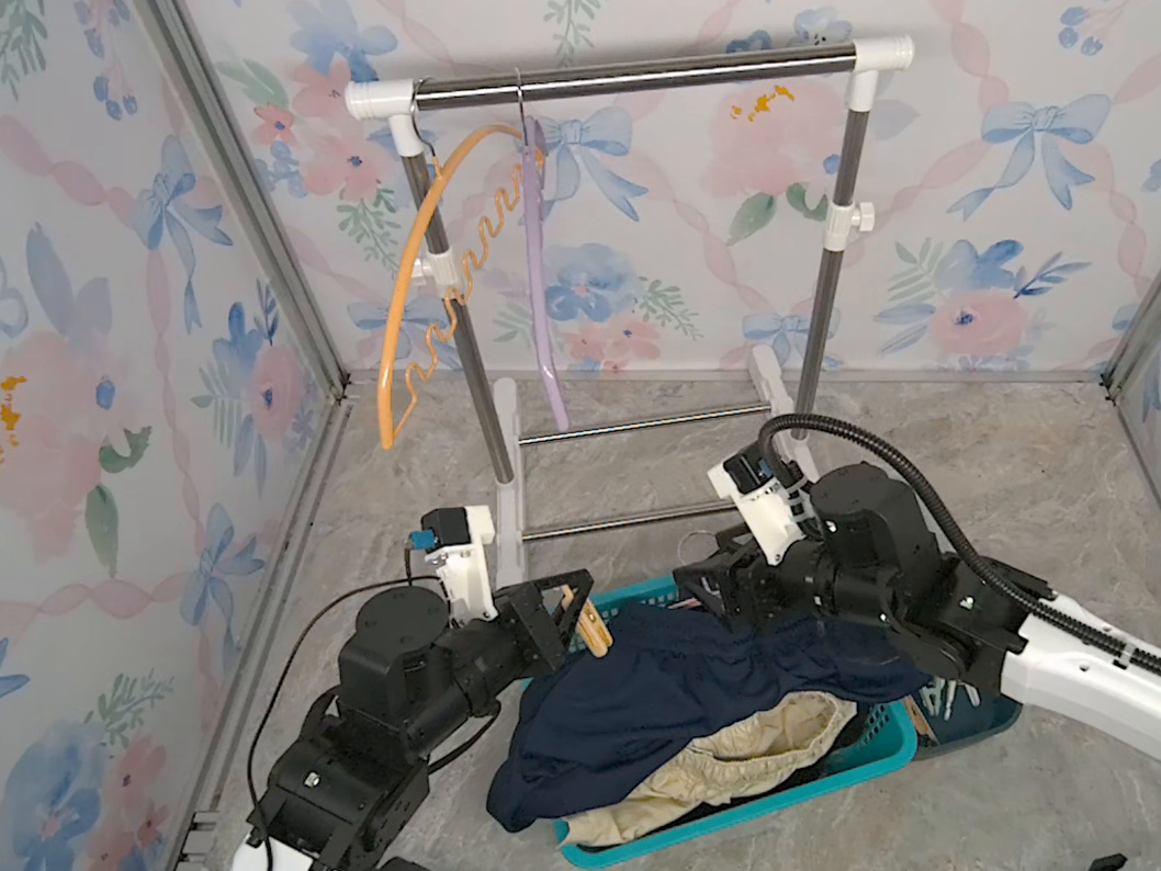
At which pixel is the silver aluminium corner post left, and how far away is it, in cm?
(250, 183), 98.9 cm
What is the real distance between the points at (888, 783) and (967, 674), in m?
0.37
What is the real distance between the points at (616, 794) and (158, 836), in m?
0.52
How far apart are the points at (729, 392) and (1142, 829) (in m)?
0.73
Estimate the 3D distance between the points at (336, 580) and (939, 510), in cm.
78.9
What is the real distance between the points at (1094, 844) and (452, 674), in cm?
67.8
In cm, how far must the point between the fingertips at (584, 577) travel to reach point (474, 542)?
11.2
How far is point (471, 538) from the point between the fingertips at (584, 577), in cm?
11.4
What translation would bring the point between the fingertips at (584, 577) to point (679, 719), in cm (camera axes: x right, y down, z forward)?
8.2, 13.4, 3.9
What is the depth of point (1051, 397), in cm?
122.0
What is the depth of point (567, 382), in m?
1.23
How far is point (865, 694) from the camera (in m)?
0.79
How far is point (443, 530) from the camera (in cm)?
62.1
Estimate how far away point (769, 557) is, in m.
0.64
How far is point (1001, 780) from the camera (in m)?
0.87
